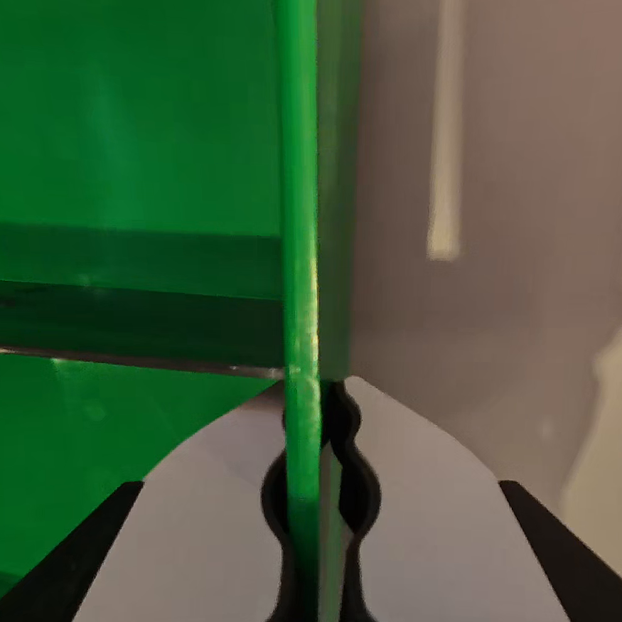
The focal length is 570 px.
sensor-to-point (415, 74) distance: 18 cm
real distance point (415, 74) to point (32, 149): 12 cm
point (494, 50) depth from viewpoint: 17 cm
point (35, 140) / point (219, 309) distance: 8 cm
